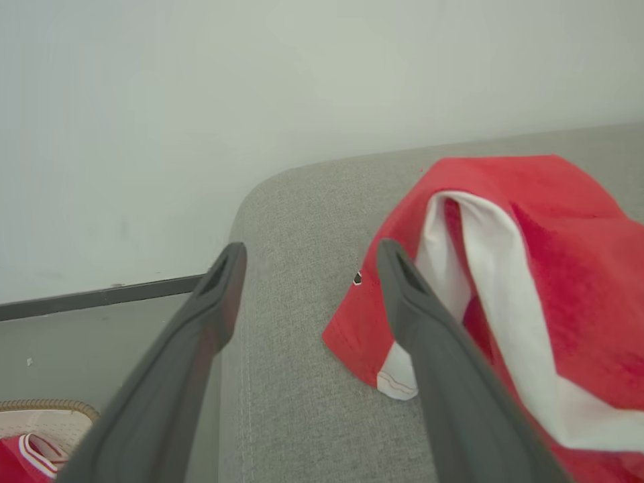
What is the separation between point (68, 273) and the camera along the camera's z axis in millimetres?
567

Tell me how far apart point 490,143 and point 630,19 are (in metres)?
0.294

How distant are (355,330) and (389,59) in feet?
1.230

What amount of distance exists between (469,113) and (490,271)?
462 mm

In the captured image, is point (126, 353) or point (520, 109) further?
point (126, 353)

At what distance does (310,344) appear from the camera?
0.681 feet

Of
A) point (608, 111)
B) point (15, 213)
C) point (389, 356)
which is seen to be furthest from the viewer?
point (608, 111)

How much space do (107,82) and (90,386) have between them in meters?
0.481

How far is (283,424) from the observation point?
7.16 inches

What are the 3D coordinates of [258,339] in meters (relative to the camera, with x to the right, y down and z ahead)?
(-0.044, 0.068, 0.226)

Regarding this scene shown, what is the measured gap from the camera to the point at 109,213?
0.501 m

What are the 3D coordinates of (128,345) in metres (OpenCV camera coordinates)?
(-0.355, 0.191, 0.578)

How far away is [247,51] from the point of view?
386 millimetres

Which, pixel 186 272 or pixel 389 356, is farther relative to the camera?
pixel 186 272

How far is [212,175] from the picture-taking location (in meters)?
0.488

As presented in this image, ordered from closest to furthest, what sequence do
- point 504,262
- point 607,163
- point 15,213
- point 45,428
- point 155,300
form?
point 504,262
point 607,163
point 45,428
point 15,213
point 155,300

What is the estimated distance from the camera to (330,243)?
0.870 ft

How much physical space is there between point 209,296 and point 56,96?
18.21 inches

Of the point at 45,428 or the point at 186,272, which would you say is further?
the point at 186,272

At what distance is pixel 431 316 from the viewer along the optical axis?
75mm

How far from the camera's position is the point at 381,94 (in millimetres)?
452

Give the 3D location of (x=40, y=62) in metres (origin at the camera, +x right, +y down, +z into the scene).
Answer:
(-0.328, -0.210, 0.347)
